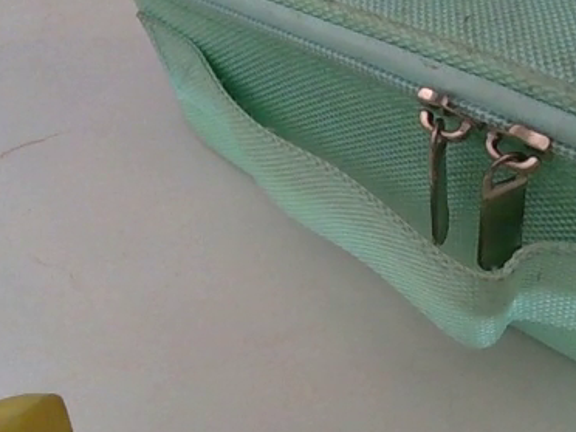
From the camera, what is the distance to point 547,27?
0.380 ft

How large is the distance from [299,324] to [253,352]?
0.016 meters

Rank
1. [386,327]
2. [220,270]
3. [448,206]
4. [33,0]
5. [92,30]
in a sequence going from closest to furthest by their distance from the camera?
[448,206], [386,327], [220,270], [92,30], [33,0]

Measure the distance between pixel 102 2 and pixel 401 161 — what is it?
244 mm

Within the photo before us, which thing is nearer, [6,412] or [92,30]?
[6,412]

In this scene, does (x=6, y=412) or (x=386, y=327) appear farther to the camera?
(x=386, y=327)

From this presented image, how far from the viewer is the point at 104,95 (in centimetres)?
28.1

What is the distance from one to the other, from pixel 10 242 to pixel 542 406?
0.192 metres

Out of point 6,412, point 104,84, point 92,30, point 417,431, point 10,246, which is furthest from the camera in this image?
point 92,30

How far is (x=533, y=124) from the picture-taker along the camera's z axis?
107 mm

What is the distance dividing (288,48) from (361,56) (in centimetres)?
2.7

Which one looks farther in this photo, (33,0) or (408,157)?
(33,0)

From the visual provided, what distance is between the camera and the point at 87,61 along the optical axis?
301 mm

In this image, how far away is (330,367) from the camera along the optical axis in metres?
0.177

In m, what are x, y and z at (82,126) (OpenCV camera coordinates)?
(-0.086, -0.038, 0.271)

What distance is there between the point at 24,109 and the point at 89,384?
0.149 meters

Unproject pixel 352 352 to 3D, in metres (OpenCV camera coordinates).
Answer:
(0.019, 0.040, 0.178)

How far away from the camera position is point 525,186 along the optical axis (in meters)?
0.120

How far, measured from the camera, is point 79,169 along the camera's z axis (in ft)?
0.834

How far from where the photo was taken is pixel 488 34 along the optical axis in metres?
0.118

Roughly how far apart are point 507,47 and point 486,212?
0.110 feet

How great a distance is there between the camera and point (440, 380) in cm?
16.7

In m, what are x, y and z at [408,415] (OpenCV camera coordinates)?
(0.033, 0.054, 0.163)
